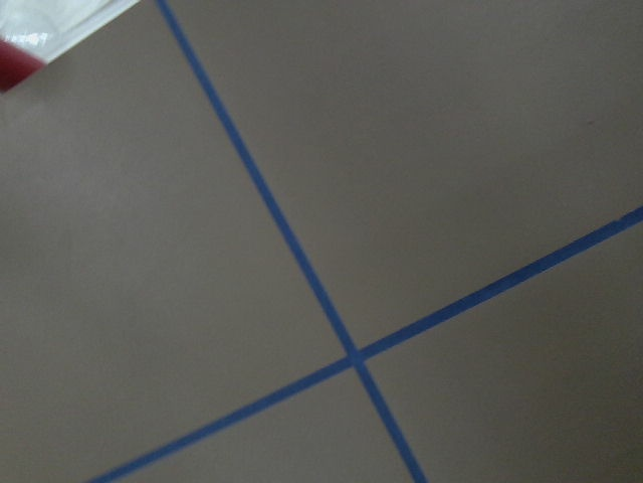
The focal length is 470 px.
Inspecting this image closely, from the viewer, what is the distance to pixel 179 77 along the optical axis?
17.48 inches

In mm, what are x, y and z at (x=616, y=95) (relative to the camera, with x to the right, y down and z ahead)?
(233, -118, 368)

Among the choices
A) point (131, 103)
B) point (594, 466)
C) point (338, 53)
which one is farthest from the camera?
point (131, 103)

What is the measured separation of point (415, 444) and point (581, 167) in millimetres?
258

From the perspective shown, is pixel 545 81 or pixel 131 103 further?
pixel 131 103

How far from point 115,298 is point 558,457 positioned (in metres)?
0.402

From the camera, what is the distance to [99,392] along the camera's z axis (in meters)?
0.437

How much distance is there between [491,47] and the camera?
0.390 m

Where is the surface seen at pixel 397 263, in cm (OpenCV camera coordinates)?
(6.3, 1.6, 39.1)

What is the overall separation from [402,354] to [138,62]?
369mm

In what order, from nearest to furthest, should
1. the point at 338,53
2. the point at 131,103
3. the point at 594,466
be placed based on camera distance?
the point at 594,466
the point at 338,53
the point at 131,103

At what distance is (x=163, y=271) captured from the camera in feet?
1.418

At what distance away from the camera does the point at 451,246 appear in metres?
0.384

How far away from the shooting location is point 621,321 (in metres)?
0.356

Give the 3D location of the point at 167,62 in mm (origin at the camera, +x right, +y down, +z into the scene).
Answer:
(-148, -174, 448)

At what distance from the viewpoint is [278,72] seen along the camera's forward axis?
425mm

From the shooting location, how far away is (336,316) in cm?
39.8

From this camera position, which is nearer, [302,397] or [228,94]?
[302,397]

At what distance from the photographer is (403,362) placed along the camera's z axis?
1.264 ft

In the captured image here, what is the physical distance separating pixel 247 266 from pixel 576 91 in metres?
0.308

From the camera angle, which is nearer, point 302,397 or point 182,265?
point 302,397

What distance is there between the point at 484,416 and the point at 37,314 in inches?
16.58

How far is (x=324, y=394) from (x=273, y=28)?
33.0 cm
